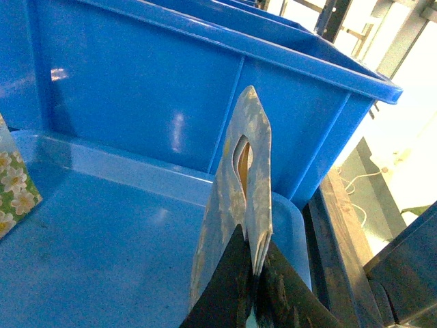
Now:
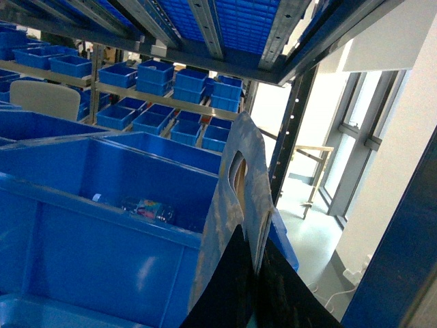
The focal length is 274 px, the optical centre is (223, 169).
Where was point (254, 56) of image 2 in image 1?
out of view
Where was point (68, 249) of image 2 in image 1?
[85, 68]
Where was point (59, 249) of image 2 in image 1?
[74, 70]
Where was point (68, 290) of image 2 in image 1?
[95, 126]
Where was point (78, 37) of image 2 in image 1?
out of view
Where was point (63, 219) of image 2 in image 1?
[70, 19]
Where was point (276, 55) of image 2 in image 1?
out of view
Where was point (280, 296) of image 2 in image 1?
on the gripper
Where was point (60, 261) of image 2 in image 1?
[78, 87]
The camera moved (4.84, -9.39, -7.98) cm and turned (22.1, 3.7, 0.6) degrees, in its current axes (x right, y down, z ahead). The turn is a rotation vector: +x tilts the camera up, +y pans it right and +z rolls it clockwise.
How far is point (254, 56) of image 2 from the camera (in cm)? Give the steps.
Match in image 1: out of view, so can't triangulate
Depth by eye ~ 80.7 cm
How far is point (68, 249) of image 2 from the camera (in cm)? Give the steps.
Match in image 1: (85, 68)
Lens distortion: small
Corrected for the turn = (85, 68) rotated by (-22.1, -3.7, -0.6) degrees = (71, 178)
Disparity in y = 178 - 249 = -71 px
Pixels from centre = 178 - 169 = 9 px
Depth = (focal length * move down - pixels from centre * move ahead) / disparity = (274 * (-9.39) - 9 * (-7.98)) / (-71) = (-2572.86 - (-71.82)) / (-71) = -2501.04 / (-71) = 35.2 cm
